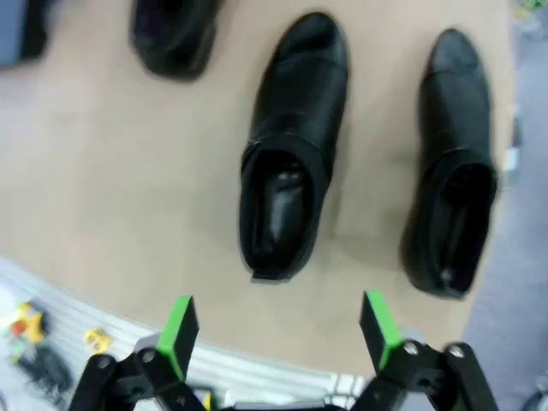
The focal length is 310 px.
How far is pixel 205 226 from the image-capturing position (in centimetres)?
35.4

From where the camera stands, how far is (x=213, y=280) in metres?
0.36

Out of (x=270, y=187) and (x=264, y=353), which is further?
(x=264, y=353)

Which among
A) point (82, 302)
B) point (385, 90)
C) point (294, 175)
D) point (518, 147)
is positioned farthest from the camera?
point (518, 147)

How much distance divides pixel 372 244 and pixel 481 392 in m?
0.26

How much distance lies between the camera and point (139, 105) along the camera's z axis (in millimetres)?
351

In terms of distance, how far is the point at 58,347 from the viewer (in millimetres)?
625

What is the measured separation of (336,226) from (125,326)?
496 mm

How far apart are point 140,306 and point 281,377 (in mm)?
285

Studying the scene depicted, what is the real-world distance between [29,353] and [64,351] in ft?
0.45

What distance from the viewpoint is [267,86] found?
28.6cm

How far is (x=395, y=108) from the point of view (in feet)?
0.98

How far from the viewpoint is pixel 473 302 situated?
12.10 inches

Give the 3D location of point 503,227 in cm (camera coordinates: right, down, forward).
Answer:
(97.0, 7.2, 106.7)

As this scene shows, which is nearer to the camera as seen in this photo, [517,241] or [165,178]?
[165,178]

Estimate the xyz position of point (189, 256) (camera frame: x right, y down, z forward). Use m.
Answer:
(-0.102, 0.055, 0.362)

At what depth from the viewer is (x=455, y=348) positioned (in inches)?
3.52

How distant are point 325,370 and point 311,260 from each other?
0.15 meters

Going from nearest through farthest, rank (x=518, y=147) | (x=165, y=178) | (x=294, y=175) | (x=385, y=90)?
(x=294, y=175) → (x=385, y=90) → (x=165, y=178) → (x=518, y=147)

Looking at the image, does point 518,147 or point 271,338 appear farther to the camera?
point 518,147

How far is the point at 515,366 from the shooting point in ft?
3.65

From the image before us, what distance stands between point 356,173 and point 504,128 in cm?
18.9

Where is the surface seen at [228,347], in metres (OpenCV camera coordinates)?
(-0.059, 0.175, 0.370)
